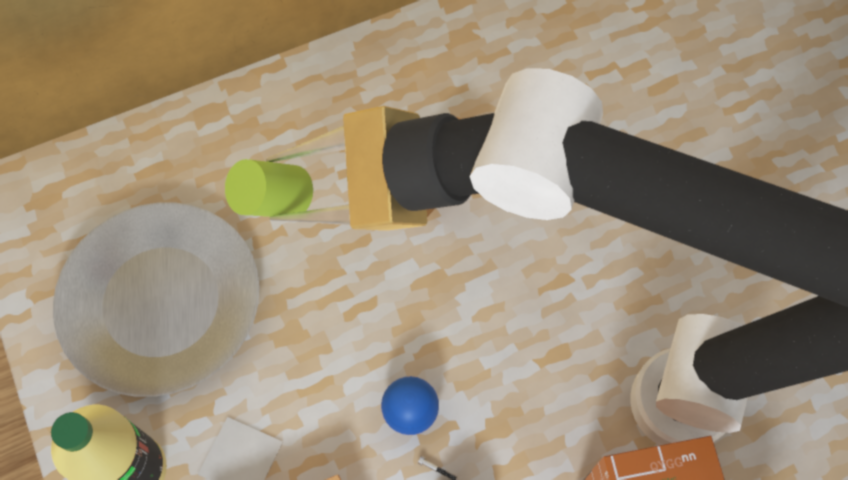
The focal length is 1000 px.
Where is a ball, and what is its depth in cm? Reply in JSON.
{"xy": [410, 405], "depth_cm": 94.4}
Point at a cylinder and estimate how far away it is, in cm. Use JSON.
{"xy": [267, 188], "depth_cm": 83.0}
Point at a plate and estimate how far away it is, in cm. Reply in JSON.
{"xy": [156, 299], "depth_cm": 104.2}
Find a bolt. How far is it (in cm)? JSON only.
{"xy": [435, 468], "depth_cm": 97.0}
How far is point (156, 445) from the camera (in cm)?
96.1
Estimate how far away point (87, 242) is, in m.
1.050
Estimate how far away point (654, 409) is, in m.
0.963
